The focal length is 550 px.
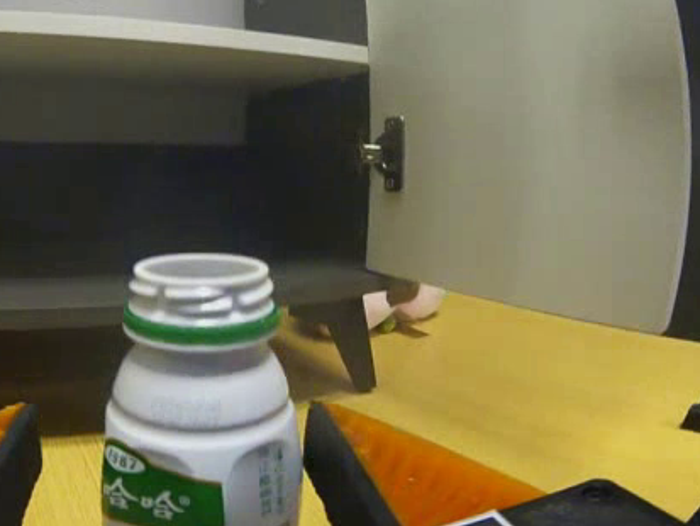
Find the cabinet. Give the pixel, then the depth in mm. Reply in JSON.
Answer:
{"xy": [60, 39], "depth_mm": 285}

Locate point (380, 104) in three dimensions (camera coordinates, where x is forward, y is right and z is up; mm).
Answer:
(420, 29, 141)

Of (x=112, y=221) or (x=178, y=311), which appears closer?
(x=178, y=311)

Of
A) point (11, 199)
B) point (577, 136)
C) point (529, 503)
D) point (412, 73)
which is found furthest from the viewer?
point (11, 199)

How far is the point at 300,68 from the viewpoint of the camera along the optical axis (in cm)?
43.2

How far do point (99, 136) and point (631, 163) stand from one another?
1.674 feet

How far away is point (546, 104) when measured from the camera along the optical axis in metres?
0.304

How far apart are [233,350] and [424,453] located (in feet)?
0.191

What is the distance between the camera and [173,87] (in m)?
0.528

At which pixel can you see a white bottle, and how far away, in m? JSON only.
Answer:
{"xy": [200, 486], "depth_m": 0.116}

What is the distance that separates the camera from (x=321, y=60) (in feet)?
1.302

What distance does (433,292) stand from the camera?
0.645 metres

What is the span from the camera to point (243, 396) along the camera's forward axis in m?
0.120

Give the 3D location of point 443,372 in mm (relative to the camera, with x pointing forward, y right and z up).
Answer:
(563, 103, -132)

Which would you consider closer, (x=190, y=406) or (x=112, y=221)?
(x=190, y=406)

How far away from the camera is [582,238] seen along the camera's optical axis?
30.2cm

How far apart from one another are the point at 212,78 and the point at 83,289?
0.265 meters

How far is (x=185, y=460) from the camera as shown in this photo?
114 mm

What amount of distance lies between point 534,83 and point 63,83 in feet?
1.492
